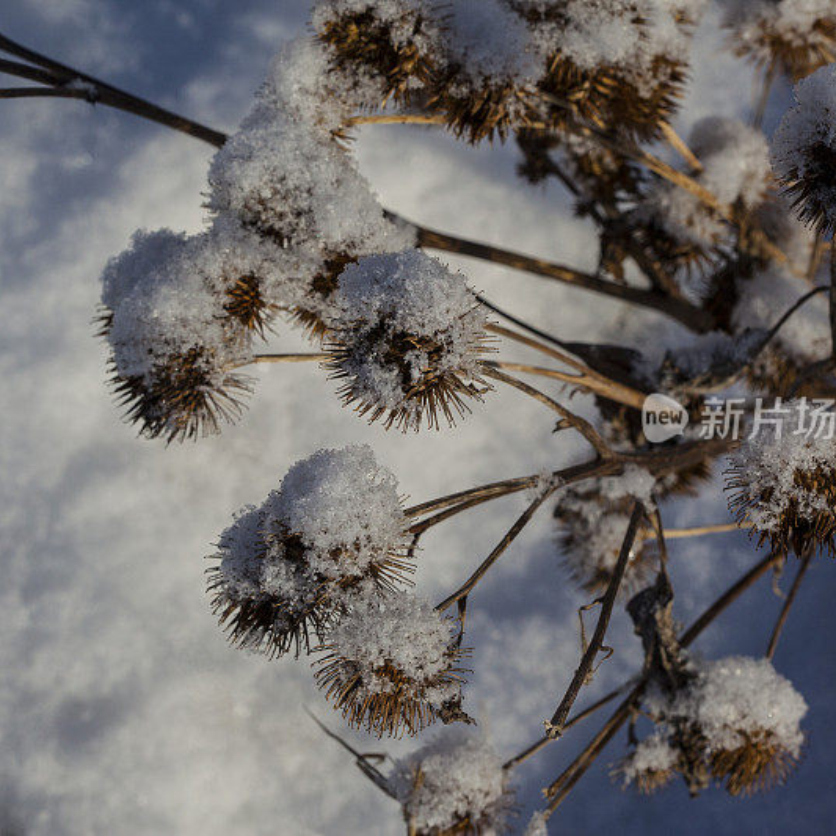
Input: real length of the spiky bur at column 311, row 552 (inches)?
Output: 1.3 inches
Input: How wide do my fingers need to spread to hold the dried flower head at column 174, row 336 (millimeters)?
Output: 24 millimeters
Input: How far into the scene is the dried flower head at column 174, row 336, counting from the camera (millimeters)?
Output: 192 millimeters
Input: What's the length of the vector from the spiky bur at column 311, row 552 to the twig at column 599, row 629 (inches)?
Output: 1.8 inches
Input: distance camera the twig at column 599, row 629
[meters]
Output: 0.189 meters
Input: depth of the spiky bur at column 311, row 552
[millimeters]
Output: 178 millimeters
